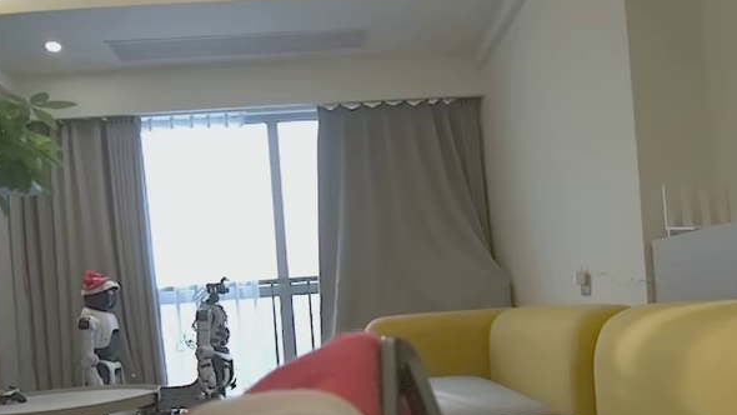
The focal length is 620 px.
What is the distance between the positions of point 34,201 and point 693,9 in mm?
3693

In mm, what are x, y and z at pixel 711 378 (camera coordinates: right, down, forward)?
(703, 351, 1248)

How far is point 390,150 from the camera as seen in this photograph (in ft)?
13.707

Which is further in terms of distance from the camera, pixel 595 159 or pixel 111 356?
pixel 111 356

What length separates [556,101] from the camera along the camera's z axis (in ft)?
9.923

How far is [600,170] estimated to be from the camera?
8.269 ft

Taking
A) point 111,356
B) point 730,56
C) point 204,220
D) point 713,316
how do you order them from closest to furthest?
point 713,316, point 730,56, point 111,356, point 204,220

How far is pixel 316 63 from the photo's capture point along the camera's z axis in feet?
14.020

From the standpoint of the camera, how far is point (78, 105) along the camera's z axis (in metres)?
4.085

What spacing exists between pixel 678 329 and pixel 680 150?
1.009 m

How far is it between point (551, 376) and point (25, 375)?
121.92 inches

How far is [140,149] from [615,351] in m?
3.329

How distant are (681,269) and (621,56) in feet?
2.849

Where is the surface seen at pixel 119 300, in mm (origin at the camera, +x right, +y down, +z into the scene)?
(-1544, 584, 3827)

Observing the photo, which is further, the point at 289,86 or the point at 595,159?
the point at 289,86

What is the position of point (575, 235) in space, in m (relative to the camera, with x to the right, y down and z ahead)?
(0.926, 0.132, 2.790)

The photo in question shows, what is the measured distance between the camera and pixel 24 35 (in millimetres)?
3718

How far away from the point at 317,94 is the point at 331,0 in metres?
0.732

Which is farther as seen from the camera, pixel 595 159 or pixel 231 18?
pixel 231 18

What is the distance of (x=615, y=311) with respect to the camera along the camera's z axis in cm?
194.3

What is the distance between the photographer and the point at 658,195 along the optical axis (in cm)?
217.0

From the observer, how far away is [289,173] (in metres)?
4.314

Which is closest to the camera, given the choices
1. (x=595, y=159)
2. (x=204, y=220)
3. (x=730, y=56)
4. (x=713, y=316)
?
(x=713, y=316)
